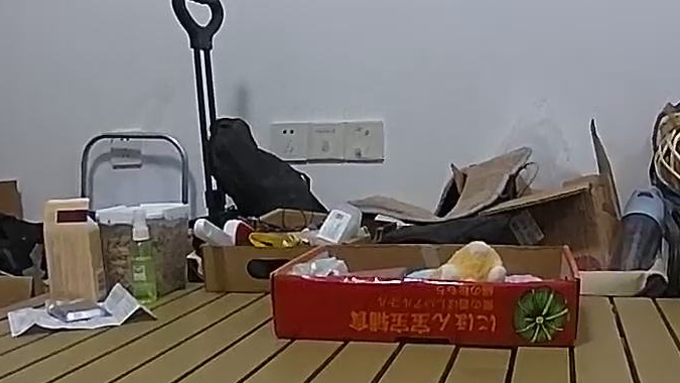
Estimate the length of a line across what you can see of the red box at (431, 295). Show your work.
Real span ≈ 32.1 cm
Edge pixels: (272, 293), (578, 297)
Apparent span = sqrt((578 - 272)^2 + (297 - 293)^2) = 306 px
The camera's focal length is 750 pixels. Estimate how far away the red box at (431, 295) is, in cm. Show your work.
Depth = focal length * real span / apparent span = 750 * 32.1 / 306 = 78.7 cm
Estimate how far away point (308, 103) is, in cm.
162.0
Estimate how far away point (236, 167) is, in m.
1.446
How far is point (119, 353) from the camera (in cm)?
77.7
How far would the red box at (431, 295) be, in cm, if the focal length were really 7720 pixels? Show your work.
Depth = focal length * real span / apparent span = 7720 * 32.1 / 306 = 809.8 cm
